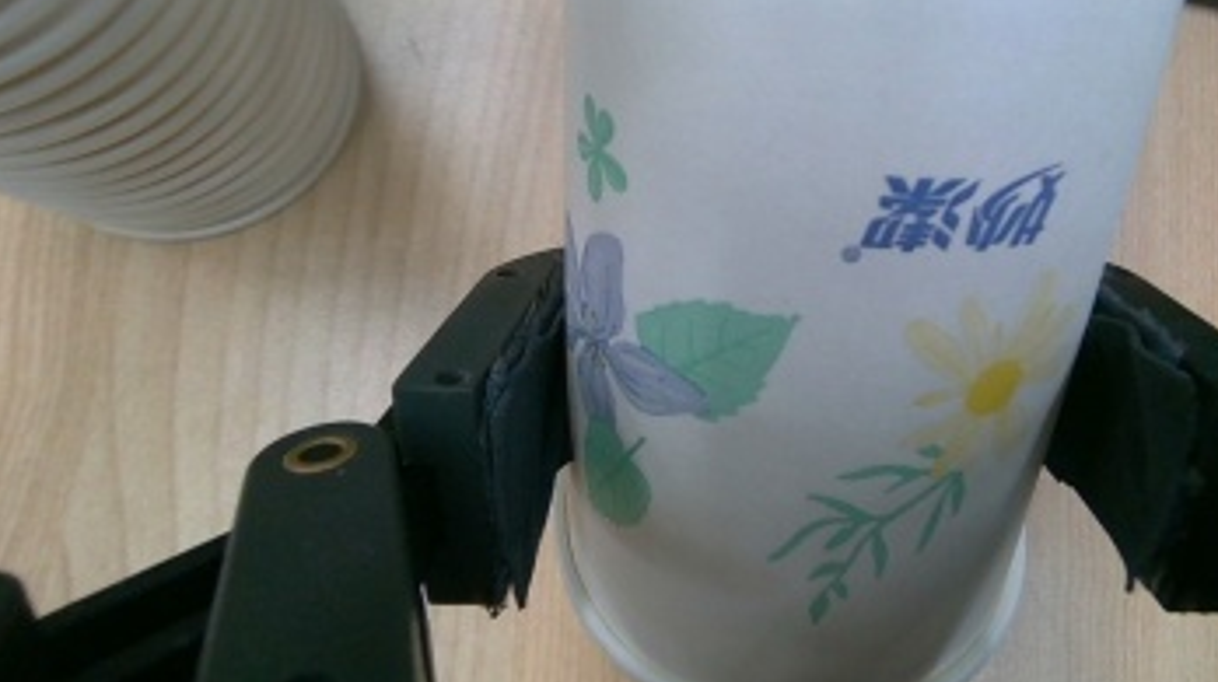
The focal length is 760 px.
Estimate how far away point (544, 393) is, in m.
0.086
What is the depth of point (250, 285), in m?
0.158
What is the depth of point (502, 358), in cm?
7.7
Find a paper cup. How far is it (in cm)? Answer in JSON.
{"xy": [869, 43], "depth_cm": 5.3}
